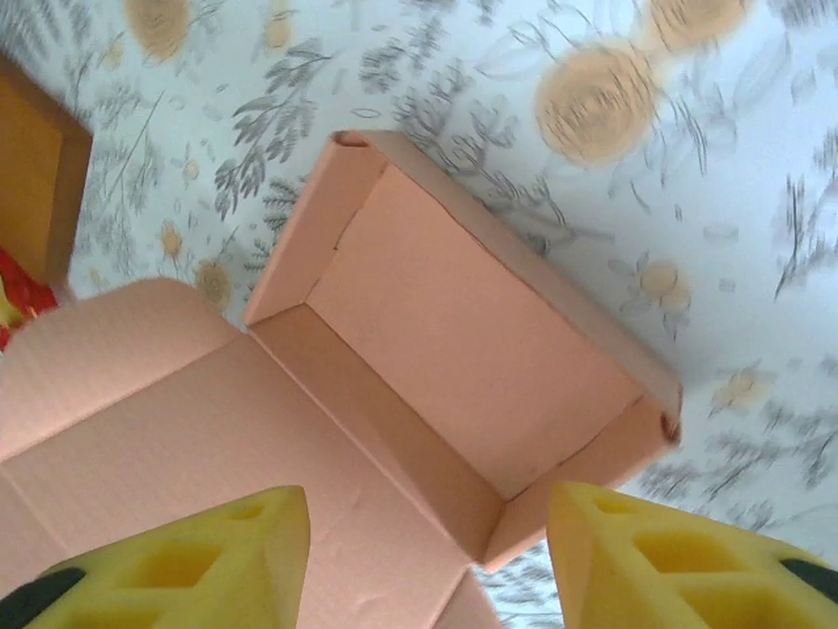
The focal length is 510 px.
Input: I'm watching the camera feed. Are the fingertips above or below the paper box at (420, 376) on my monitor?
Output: In the photo, the fingertips are below the paper box at (420, 376).
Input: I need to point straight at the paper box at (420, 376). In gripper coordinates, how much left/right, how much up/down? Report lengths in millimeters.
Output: It's 1mm to the left and 55mm down.
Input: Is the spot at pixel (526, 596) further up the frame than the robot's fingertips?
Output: Nope.
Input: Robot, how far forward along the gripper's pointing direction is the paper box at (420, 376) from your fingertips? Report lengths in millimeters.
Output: Estimated 134mm.
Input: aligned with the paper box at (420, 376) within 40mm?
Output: Nope
